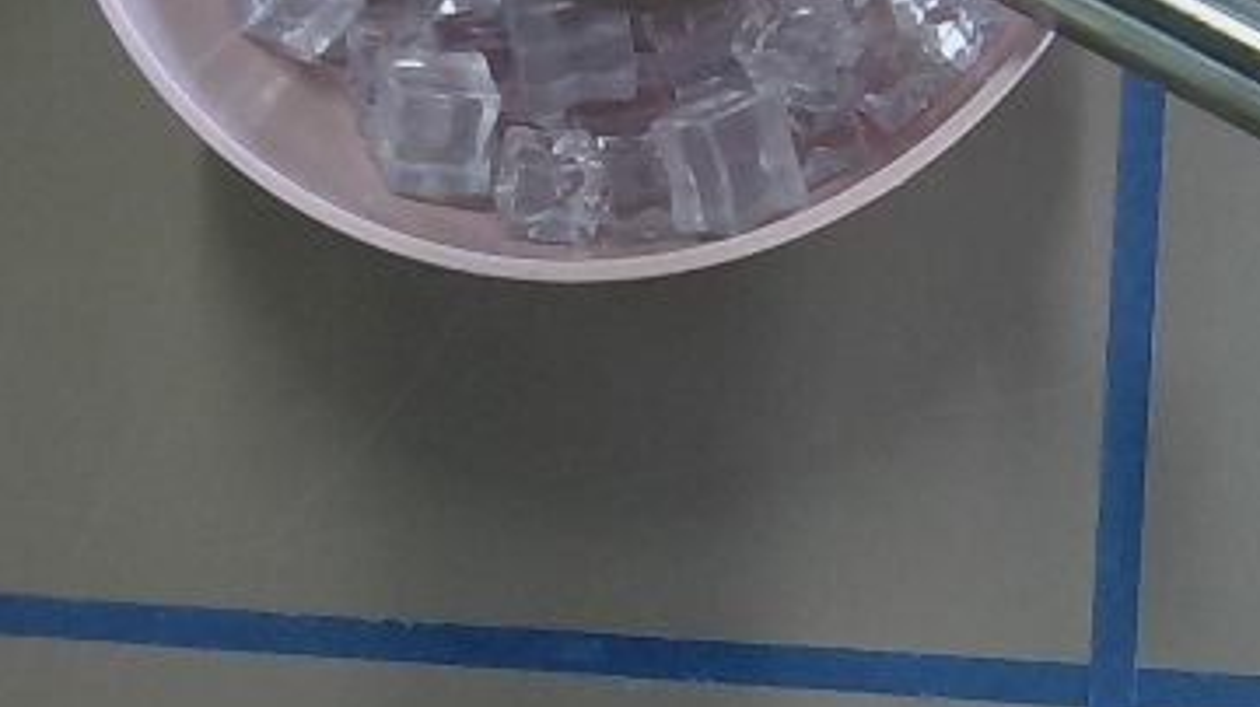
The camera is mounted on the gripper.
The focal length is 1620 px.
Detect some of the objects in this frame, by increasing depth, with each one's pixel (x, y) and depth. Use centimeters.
1. clear ice cube: [897, 99]; 31.4 cm
2. clear ice cube: [838, 148]; 31.6 cm
3. clear ice cube: [733, 162]; 32.0 cm
4. clear ice cube: [635, 176]; 32.7 cm
5. clear ice cube: [547, 183]; 32.9 cm
6. clear ice cube: [432, 120]; 33.4 cm
7. clear ice cube: [372, 40]; 33.6 cm

